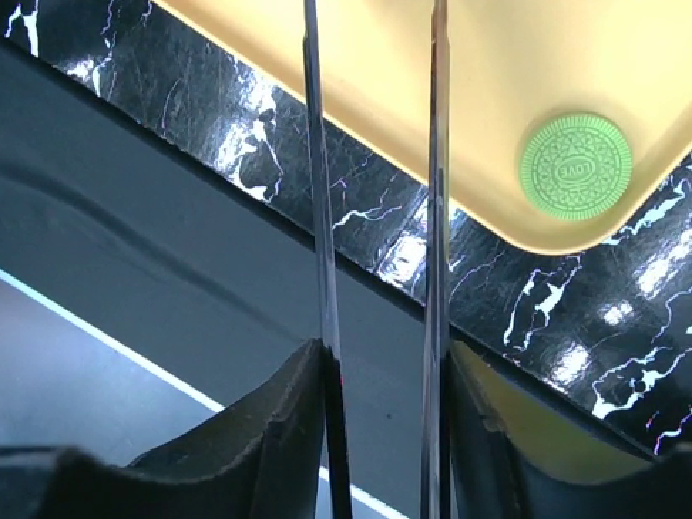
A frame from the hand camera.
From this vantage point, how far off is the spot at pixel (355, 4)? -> Roughly 231 millimetres.
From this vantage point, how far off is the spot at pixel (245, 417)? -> Roughly 94 millimetres.
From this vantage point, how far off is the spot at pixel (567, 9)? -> Roughly 210 millimetres.
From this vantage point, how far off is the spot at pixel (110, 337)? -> Roughly 335 millimetres.
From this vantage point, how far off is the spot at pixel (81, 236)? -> Roughly 312 millimetres.
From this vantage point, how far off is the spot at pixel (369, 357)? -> Roughly 295 millimetres.
